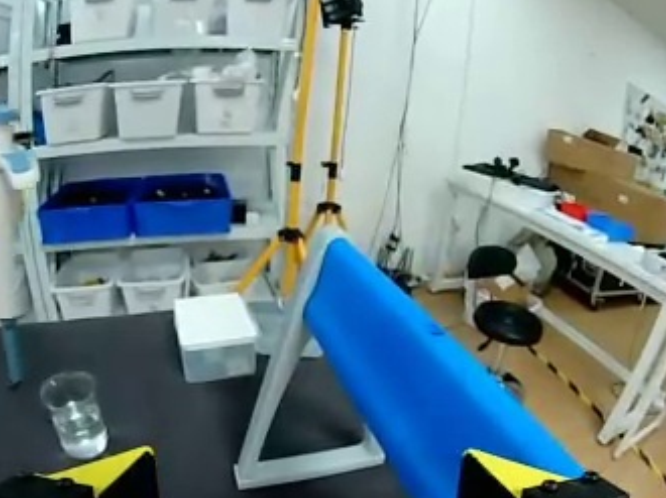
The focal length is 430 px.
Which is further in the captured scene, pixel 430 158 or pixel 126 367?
pixel 430 158

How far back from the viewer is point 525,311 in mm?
1739

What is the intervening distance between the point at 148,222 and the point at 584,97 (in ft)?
11.115

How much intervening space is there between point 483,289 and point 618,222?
2.817 feet

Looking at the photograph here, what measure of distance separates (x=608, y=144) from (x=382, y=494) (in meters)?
3.836

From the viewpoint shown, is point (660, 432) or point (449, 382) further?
point (660, 432)

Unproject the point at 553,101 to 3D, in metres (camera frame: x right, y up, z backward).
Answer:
(1.729, 1.205, -2.899)

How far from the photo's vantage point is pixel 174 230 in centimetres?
169.4

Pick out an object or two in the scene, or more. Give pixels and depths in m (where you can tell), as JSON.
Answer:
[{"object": "white tip box", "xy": [214, 337], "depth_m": 0.533}, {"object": "glass beaker", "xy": [77, 412]}, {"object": "pipette", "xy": [11, 249], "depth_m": 0.209}]

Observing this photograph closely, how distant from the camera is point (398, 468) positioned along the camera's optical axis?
18.5 centimetres

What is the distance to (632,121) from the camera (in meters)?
3.257

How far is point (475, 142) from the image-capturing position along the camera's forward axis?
278.4 cm

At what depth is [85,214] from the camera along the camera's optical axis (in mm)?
1530

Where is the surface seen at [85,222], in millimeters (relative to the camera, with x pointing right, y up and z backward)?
(-1009, 136, -1543)

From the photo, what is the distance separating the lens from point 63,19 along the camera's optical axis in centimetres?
156.6

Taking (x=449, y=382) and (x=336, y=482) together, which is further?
(x=336, y=482)

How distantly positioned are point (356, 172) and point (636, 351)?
218.1 cm

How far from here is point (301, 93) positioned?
64.26 inches
